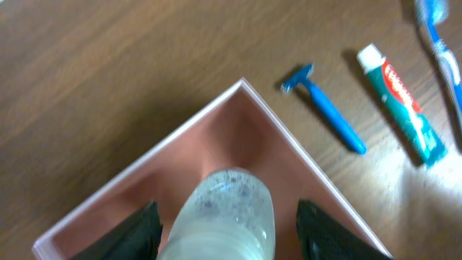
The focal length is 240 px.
Q1. If the toothpaste tube were pushed to the right in the image, would it end up nearer the photo's centre?
A1. No

Q2. If you read the photo like a line of English text, does the toothpaste tube come before or after the middle?
A2. After

